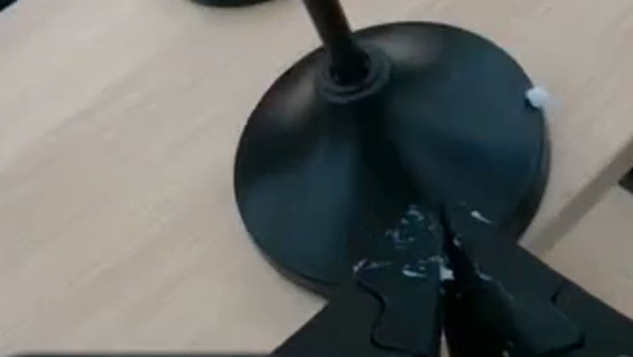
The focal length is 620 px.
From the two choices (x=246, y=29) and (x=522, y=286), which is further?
(x=246, y=29)

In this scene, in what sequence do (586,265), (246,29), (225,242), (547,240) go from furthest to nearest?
(586,265) → (246,29) → (225,242) → (547,240)

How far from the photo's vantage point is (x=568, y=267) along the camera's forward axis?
0.258 m

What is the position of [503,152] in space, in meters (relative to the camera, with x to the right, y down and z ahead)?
(0.036, -0.005, 0.117)

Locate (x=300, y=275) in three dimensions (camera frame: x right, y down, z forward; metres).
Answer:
(-0.003, 0.019, 0.123)

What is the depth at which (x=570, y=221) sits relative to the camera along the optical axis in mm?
122

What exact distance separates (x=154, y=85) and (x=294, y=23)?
44 mm

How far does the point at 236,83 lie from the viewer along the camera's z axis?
0.168 m

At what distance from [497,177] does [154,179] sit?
8.6 cm

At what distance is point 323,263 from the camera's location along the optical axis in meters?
0.121

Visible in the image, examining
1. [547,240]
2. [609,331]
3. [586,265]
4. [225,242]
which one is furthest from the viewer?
[586,265]

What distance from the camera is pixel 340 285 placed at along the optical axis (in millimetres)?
119

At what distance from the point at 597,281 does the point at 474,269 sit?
0.200 meters

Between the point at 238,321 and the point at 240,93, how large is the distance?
2.49 inches

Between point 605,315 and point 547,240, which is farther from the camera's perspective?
point 547,240

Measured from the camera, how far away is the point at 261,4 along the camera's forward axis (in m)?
0.184

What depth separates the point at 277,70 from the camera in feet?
0.545

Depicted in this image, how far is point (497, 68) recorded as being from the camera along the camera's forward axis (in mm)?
129

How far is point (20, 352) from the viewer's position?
0.144 meters

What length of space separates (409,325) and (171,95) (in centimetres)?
12.7

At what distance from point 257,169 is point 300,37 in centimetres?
5.1

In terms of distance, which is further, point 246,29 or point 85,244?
point 246,29

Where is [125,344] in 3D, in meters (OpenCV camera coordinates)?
(-0.039, 0.034, 0.136)
